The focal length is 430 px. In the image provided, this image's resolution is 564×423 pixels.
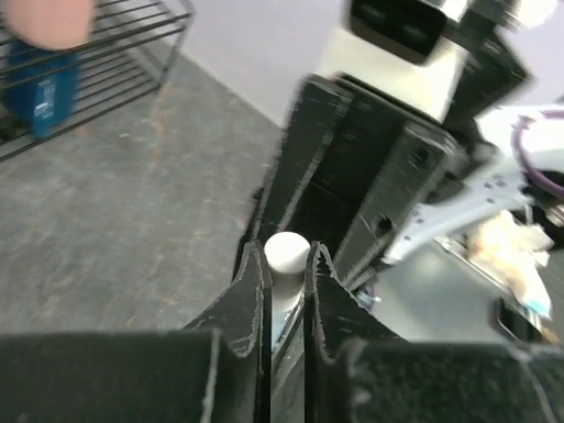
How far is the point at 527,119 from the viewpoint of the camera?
371mm

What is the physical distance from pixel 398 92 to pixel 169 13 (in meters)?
0.688

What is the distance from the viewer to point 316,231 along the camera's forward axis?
0.725 feet

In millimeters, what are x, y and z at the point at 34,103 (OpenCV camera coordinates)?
(-287, -125, 501)

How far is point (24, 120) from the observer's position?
20.53 inches

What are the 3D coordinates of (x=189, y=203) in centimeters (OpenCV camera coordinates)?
(-13.5, -1.1, 63.5)

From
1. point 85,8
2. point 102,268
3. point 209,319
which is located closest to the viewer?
point 209,319

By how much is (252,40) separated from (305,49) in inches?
3.84

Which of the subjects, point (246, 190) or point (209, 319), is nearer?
point (209, 319)

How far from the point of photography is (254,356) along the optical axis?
0.070 m

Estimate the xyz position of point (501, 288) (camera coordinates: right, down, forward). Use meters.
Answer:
(0.489, 0.171, 0.942)

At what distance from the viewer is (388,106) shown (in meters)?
0.180

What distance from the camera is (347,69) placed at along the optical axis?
0.194m

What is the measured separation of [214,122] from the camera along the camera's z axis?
2.420ft

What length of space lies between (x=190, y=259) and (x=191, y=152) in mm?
184

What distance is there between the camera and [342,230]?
0.708 feet

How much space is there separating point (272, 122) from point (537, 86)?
1.496 ft

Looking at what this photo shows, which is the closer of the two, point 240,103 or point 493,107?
point 493,107

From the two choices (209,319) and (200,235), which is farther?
(200,235)

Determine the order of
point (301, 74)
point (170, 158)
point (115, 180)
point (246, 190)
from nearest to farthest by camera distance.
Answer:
point (115, 180) → point (170, 158) → point (246, 190) → point (301, 74)

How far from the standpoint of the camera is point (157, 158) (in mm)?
643

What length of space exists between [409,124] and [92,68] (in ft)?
2.043

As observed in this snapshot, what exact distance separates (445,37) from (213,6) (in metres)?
0.673
